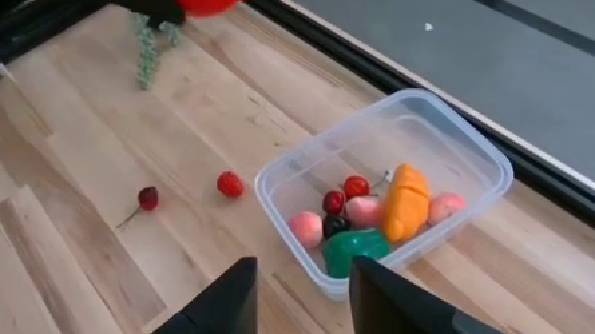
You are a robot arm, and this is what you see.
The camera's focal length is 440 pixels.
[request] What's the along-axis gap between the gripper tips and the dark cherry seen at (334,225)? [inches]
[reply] 10in
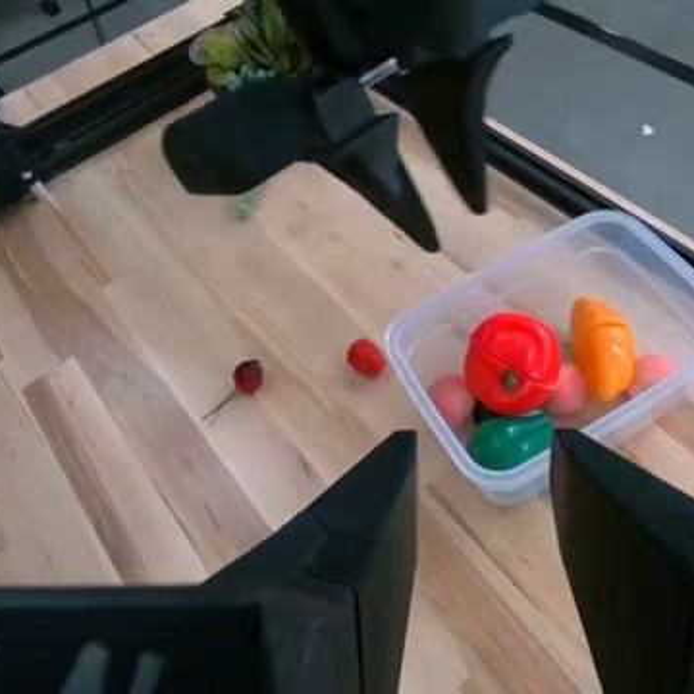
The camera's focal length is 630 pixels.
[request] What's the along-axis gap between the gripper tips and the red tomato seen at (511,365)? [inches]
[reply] 9in
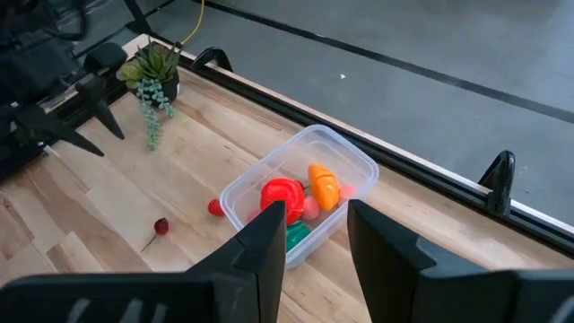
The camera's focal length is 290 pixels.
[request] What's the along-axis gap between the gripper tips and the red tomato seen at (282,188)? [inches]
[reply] 9in
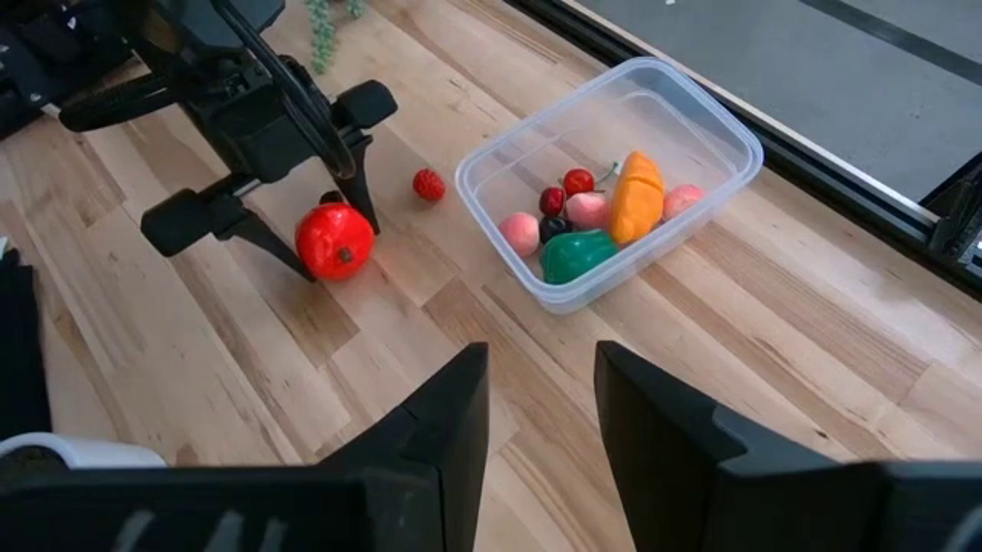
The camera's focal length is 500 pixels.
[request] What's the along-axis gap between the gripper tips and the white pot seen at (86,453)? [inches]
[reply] 6in
